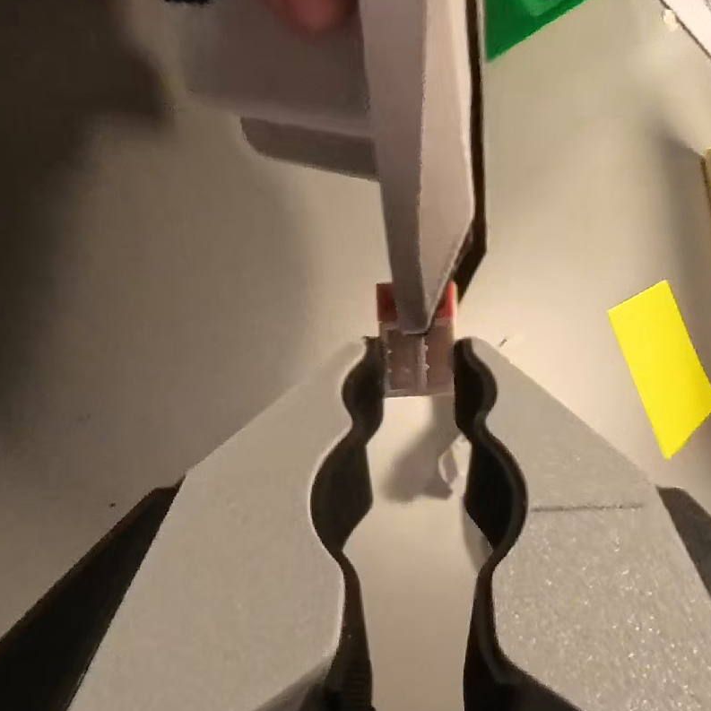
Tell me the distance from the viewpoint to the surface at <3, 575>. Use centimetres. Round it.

It's 15 centimetres away.

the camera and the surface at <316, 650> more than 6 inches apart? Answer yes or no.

No

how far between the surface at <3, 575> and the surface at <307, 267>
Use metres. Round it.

My estimate is 0.12 metres.

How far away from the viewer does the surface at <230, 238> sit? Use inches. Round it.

It's roughly 8 inches from the lens.

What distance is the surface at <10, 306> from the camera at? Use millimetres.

Approximately 163 millimetres.

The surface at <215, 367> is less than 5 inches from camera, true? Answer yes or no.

No

